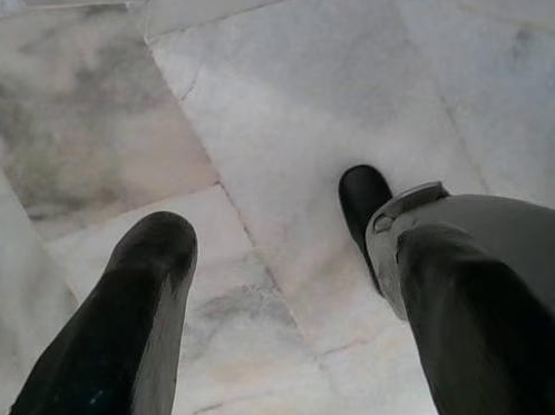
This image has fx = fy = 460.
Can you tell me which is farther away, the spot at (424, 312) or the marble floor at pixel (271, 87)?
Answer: the marble floor at pixel (271, 87)
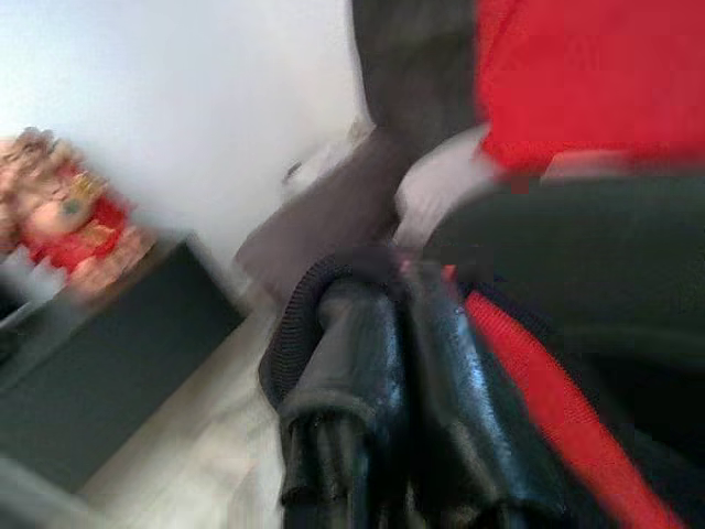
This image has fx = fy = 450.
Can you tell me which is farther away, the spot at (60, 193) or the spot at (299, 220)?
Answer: the spot at (60, 193)
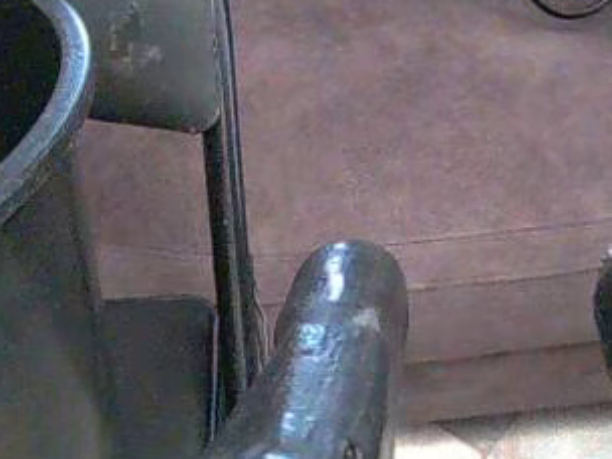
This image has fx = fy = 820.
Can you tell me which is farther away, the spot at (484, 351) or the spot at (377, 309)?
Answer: the spot at (484, 351)
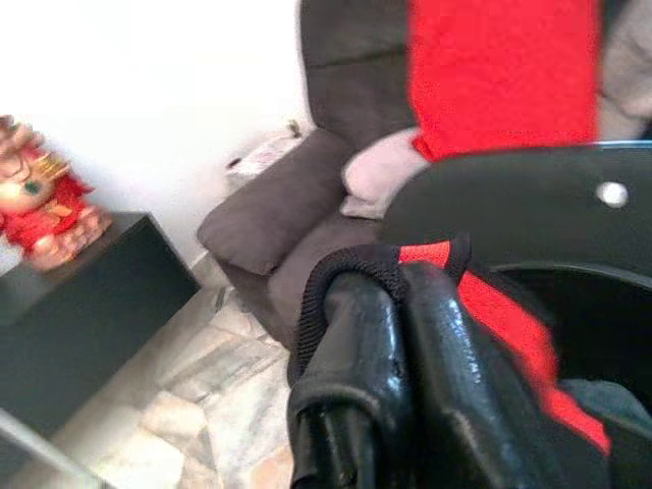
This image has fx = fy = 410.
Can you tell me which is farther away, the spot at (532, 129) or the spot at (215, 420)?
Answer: the spot at (215, 420)
